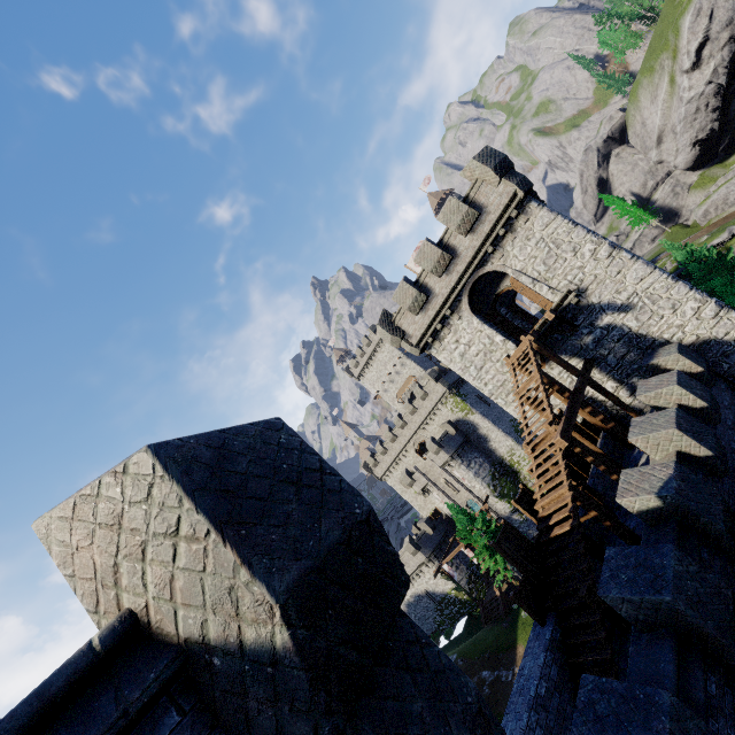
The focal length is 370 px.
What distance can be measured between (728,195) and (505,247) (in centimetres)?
5781

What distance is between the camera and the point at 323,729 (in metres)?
1.73

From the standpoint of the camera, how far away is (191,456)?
2.29 metres

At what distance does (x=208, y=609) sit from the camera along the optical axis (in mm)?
1982

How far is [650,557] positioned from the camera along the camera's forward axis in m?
7.60

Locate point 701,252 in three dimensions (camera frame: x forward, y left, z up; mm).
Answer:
(38531, -34979, 12101)

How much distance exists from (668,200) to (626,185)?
26.3 ft

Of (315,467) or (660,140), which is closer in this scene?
(315,467)

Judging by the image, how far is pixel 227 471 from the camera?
2.38 metres

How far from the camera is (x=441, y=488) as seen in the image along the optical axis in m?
50.9

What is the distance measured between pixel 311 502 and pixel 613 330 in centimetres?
1978

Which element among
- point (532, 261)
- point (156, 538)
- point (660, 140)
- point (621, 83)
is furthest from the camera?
point (621, 83)

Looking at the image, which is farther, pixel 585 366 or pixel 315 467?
pixel 585 366

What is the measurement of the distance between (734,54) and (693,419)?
69195mm

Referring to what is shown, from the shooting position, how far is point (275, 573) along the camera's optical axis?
1.94m

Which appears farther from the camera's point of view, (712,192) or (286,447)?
(712,192)

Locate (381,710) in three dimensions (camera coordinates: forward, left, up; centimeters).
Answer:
(202, -8, -188)

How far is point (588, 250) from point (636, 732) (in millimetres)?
17797

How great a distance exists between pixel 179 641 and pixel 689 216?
8828cm

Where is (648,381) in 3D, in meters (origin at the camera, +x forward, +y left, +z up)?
(14.30, -10.93, -0.56)

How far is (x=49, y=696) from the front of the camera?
1.94 metres

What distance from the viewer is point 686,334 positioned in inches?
650

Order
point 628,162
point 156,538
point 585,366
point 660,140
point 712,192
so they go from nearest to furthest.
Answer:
point 156,538
point 585,366
point 712,192
point 660,140
point 628,162
